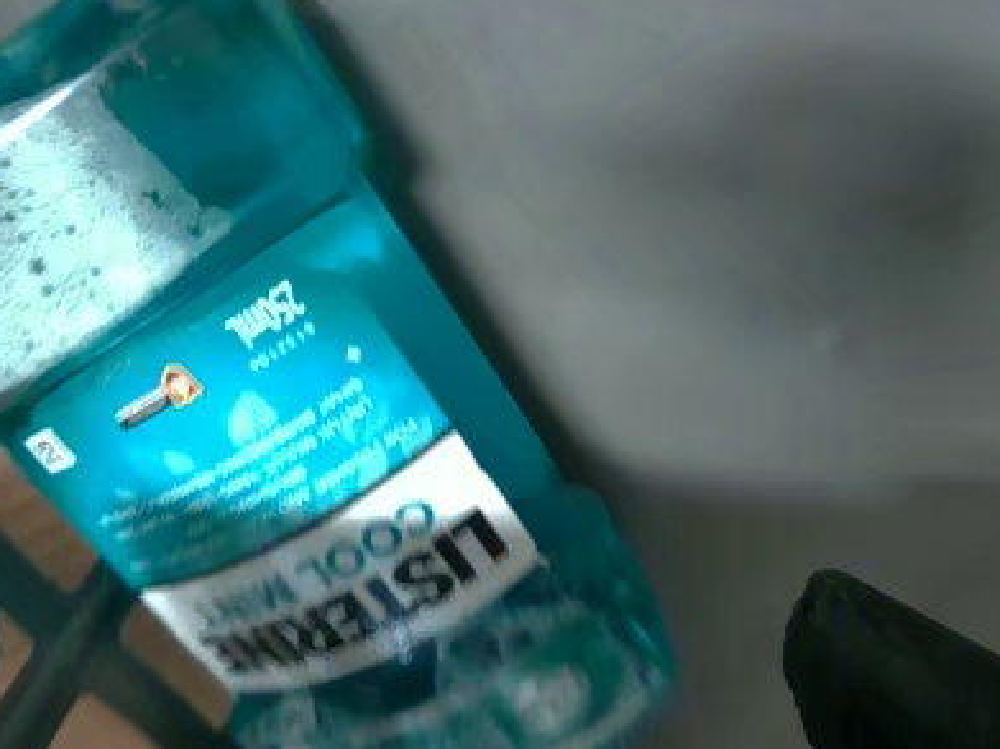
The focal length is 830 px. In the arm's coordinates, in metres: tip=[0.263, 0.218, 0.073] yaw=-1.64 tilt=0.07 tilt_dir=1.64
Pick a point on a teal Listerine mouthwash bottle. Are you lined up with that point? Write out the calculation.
Teal Listerine mouthwash bottle: at (251, 412)
Going straight down, the gripper lands at: (388, 486)
Gap right in the image ≈ -0.019 m
Gap up in the image ≈ 0.012 m
Image right, in the arm's axes = (cos(yaw), sin(yaw)) = (cos(-1.64), sin(-1.64)) = (-0.069, -0.998)
Image up, in the arm's axes = (-sin(yaw), cos(yaw)) = (0.998, -0.069)
Move = gap right · image right + gap up · image up = -0.019 · (-0.069, -0.998) + 0.012 · (0.998, -0.069) = (0.013, 0.018) m
Goal = tip + move = (0.263, 0.218) + (0.013, 0.018) = (0.276, 0.236) m
Length of the move = √(0.013² + 0.018²) = 0.022 m
Lined up (within 0.02 m)? 0.022 ≥ 0.02, so no
